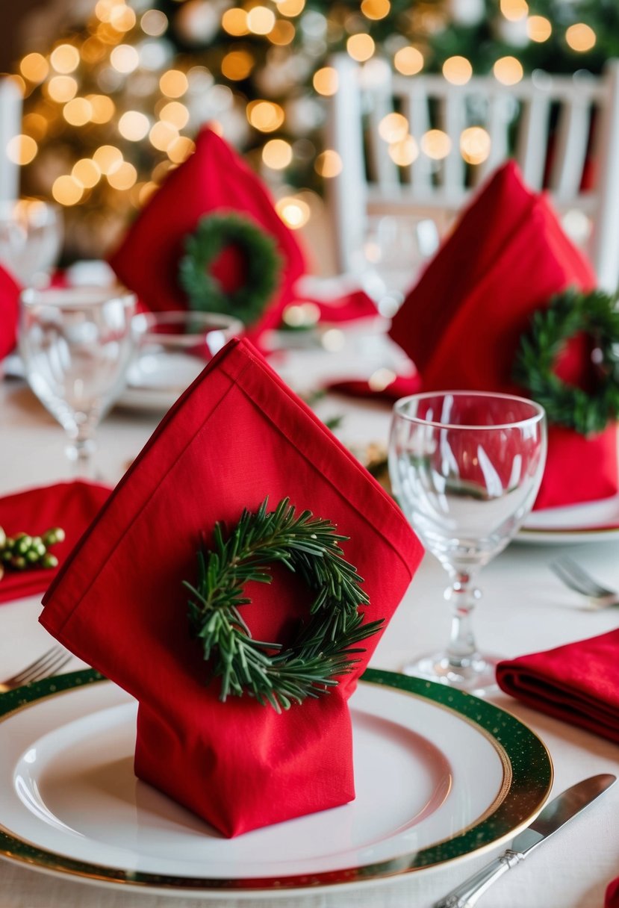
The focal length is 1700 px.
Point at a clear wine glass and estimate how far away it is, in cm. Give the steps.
Location: (466, 500)
Edge pixels: (458, 685), (471, 391)
Apparent size = sqrt((471 - 458)^2 + (685 - 391)^2) = 294 px
True size: about 16.6 cm
Depth = focal length * true size / apparent size = 1700 * 16.6 / 294 = 96.0 cm
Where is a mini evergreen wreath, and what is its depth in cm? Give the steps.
Location: (316, 631)
Edge pixels: (266, 499), (287, 707)
Apparent size = sqrt((287 - 266)^2 + (707 - 499)^2) = 209 px
True size: about 9.5 cm
Depth = focal length * true size / apparent size = 1700 * 9.5 / 209 = 77.3 cm
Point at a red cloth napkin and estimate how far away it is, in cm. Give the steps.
Location: (150, 595)
Edge pixels: (219, 827), (234, 340)
Apparent size = sqrt((234 - 219)^2 + (827 - 340)^2) = 487 px
True size: about 22.1 cm
Depth = focal length * true size / apparent size = 1700 * 22.1 / 487 = 77.1 cm
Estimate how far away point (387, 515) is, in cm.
80.8
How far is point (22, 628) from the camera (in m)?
1.021
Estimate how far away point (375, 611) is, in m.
0.808
